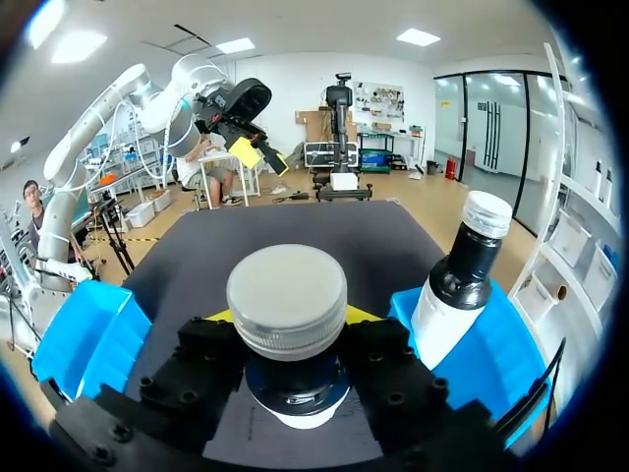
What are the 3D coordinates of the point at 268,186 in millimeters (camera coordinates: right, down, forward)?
(-519, -667, 3133)

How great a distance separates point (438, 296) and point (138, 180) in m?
4.231

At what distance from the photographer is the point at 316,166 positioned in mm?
3375

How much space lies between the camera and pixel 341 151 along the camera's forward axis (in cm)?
226.8

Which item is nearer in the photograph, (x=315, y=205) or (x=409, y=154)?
(x=315, y=205)

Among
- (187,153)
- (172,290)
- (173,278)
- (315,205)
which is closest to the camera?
(172,290)

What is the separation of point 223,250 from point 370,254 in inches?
11.85

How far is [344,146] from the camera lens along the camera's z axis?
223.1 centimetres

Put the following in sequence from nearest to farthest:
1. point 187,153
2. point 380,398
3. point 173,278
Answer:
point 380,398
point 173,278
point 187,153

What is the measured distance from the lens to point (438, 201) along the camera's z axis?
2402mm

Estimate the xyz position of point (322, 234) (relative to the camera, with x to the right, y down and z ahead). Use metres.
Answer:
(0.045, 0.011, 0.459)

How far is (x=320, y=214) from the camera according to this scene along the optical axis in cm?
54.0

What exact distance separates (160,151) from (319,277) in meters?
5.004

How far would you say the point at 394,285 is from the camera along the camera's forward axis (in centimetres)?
31.0

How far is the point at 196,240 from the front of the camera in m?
0.457

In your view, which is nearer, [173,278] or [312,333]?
[312,333]

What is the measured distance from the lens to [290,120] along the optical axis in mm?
3644

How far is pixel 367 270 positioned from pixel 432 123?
486.6 cm

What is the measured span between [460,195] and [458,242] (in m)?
3.479

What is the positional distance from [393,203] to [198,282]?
562 millimetres

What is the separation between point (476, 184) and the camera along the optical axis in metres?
2.731

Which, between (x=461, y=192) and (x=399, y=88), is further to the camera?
(x=399, y=88)

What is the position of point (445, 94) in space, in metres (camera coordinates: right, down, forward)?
(2.984, -2.812, 2.860)
